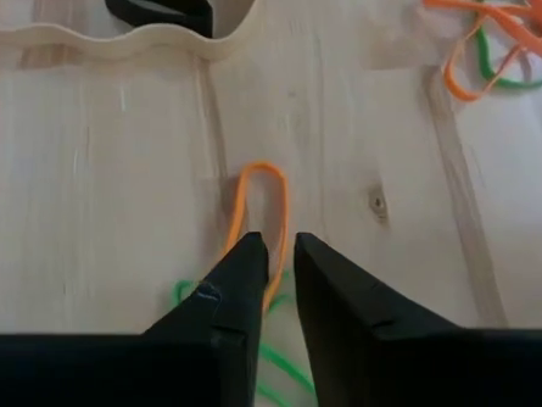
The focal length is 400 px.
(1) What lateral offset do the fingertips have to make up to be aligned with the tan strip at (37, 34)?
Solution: Estimate: 11 centimetres left.
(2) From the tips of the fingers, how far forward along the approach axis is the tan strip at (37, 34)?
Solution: 11 centimetres or so.
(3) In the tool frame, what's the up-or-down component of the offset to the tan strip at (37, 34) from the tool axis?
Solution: Jog 6 centimetres up.
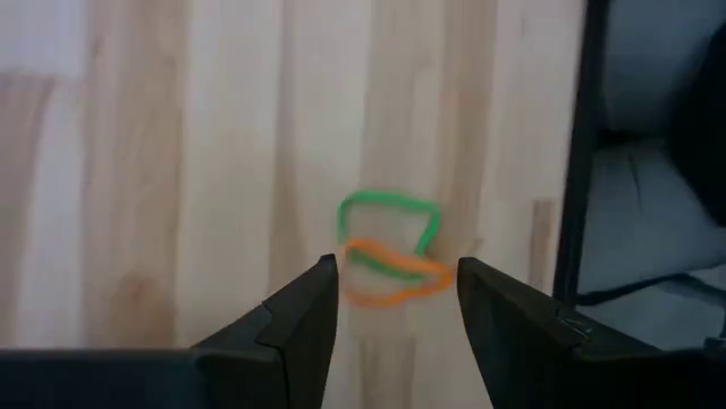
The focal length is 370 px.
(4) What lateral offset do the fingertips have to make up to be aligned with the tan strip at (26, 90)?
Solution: Estimate: 16 centimetres left.
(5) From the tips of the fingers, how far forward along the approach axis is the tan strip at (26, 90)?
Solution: 7 centimetres or so.
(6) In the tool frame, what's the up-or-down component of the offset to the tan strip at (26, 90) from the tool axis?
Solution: Jog 5 centimetres up.
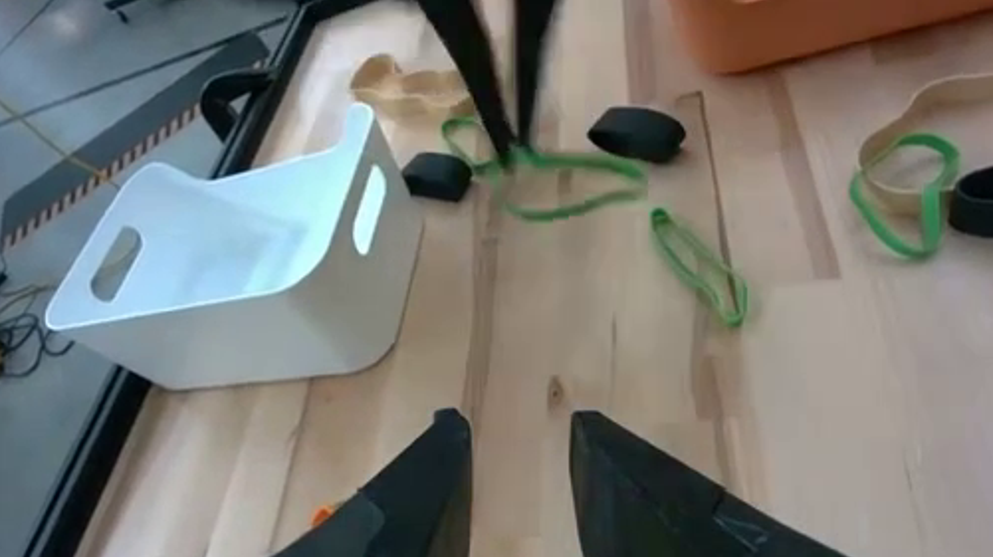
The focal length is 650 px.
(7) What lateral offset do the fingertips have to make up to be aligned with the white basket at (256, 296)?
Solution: Estimate: 11 centimetres left.
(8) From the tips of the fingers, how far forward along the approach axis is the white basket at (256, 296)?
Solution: 18 centimetres or so.
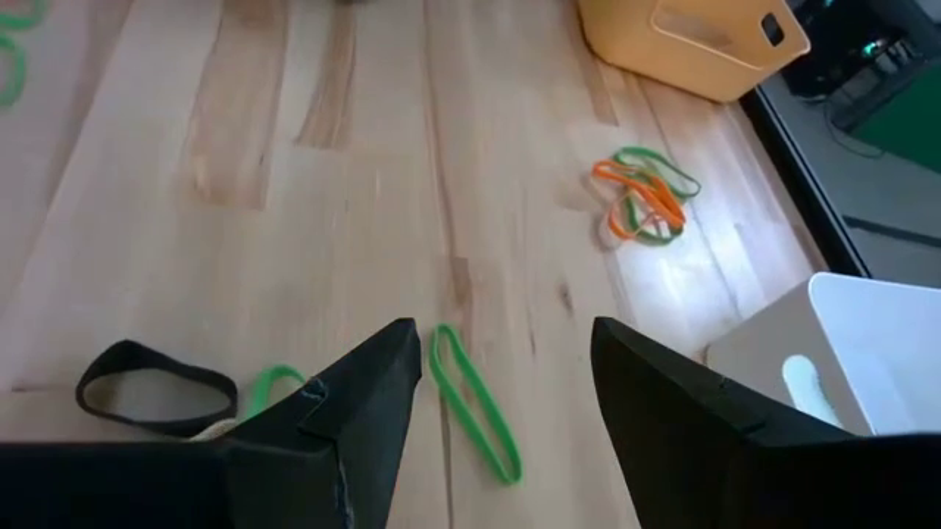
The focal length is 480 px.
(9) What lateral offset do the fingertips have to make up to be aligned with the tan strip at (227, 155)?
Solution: Estimate: 14 centimetres left.
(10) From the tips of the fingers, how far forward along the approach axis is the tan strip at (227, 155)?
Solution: 16 centimetres or so.
